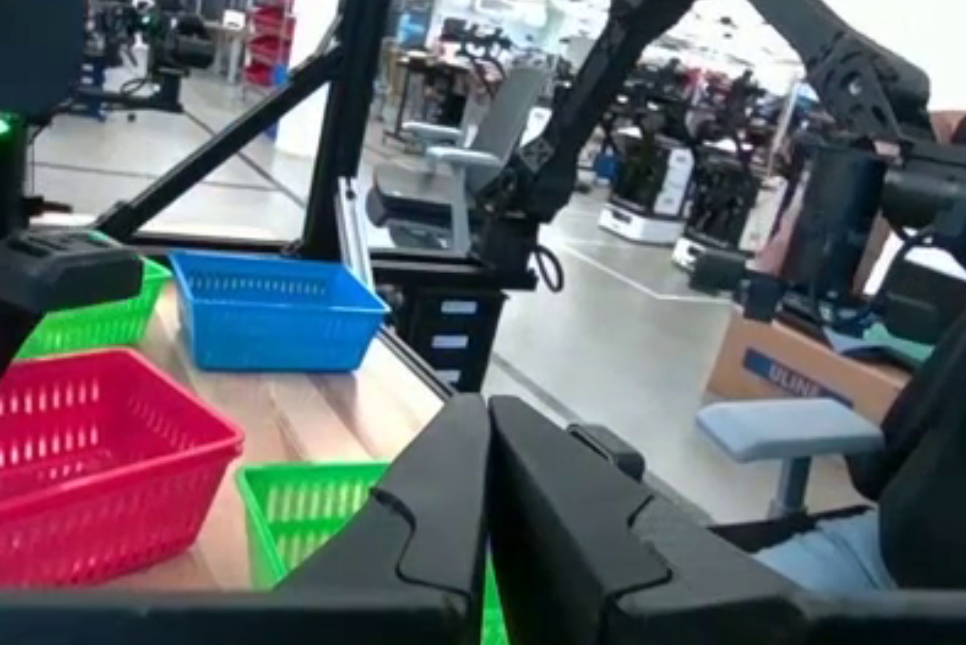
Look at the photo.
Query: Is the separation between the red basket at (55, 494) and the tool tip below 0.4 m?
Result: yes
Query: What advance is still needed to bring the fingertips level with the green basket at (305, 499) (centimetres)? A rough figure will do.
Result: roughly 23 cm
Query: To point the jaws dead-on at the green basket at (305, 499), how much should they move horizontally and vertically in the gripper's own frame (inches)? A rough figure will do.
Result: left by 3 in; down by 7 in
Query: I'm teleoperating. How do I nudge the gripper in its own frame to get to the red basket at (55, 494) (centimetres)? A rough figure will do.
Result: left by 16 cm; down by 12 cm; forward by 17 cm
